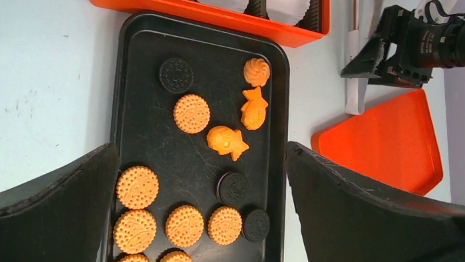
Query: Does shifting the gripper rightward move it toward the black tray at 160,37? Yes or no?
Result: No
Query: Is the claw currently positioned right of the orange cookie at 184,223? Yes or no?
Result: Yes
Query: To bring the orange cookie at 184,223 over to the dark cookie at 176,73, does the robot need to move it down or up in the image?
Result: Up
